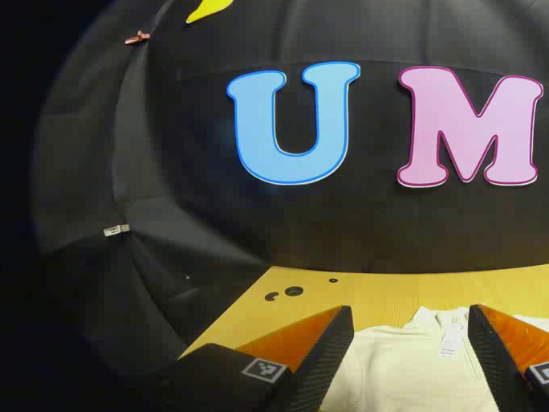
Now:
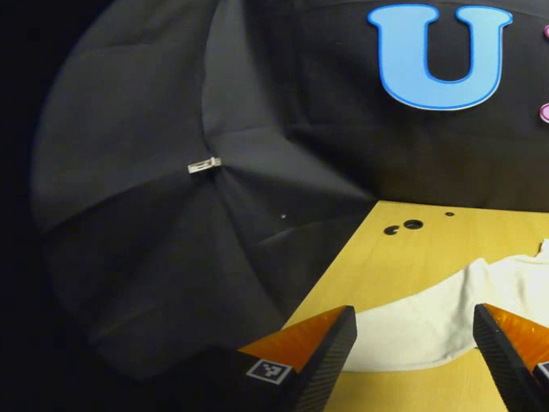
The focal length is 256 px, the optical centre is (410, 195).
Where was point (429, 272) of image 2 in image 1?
hidden
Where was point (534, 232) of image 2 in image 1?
[416, 297]
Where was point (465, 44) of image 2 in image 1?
[311, 109]
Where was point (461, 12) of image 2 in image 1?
[307, 73]
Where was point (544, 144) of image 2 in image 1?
[412, 208]
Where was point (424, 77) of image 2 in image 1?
[275, 151]
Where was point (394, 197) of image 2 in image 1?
[284, 263]
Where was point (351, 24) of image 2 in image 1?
[216, 95]
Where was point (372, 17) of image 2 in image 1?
[230, 89]
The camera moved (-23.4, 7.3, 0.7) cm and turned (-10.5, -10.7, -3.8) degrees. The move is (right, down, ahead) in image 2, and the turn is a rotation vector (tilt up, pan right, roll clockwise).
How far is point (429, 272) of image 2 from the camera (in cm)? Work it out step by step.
In image 1: hidden, so can't triangulate
Depth by eye ≈ 50.9 cm
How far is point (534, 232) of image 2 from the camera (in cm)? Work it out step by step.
In image 1: (416, 297)
Lens distortion: too large to triangulate
Depth by eye ≈ 64.4 cm
